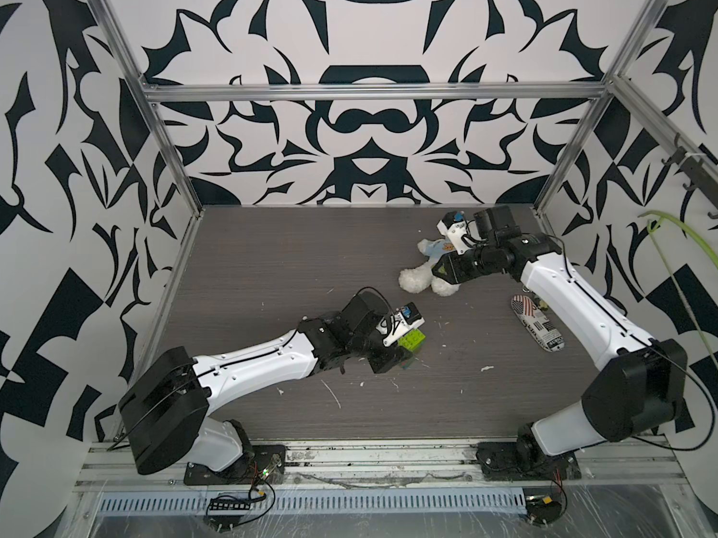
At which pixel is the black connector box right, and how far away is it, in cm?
(539, 508), 73.8 cm
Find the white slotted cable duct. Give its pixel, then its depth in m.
(401, 498), 0.720 m
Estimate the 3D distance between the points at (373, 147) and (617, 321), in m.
0.791
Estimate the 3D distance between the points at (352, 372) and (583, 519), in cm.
52.9
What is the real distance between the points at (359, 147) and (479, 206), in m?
0.485
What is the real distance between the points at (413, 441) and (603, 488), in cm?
38.4
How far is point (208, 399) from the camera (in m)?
0.428
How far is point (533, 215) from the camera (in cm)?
124.0
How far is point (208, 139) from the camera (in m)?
1.069
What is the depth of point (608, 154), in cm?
96.3
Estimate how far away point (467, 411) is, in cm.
83.1
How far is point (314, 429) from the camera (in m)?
0.803
